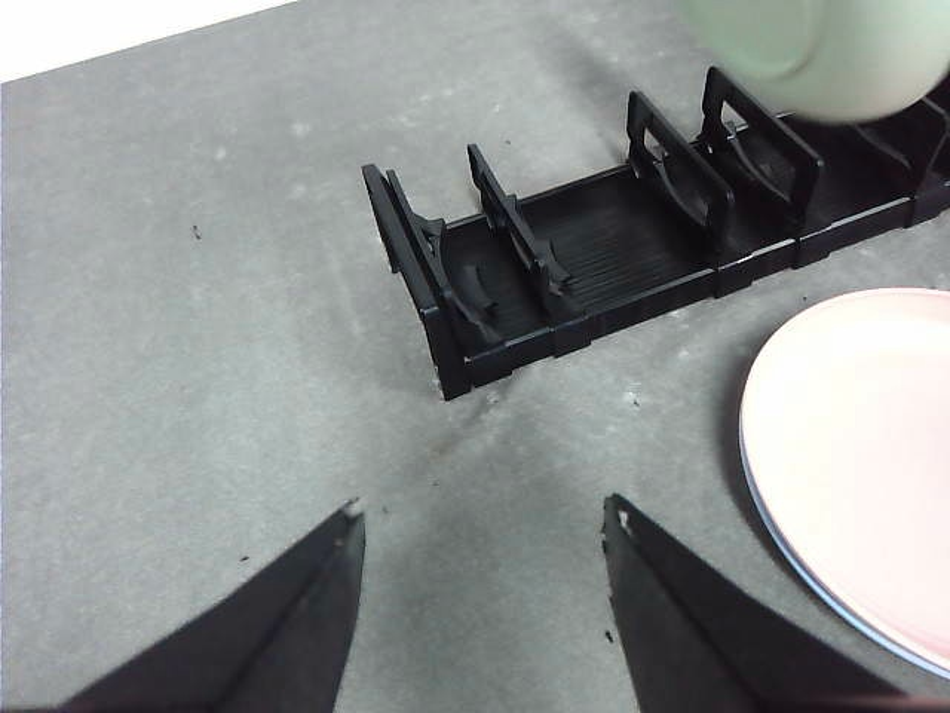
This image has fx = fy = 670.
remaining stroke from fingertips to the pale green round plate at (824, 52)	15.8 cm
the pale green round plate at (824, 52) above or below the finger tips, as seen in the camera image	above
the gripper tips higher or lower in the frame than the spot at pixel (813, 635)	higher
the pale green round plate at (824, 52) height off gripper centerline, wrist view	8.8 cm up
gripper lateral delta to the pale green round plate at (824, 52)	11.9 cm right
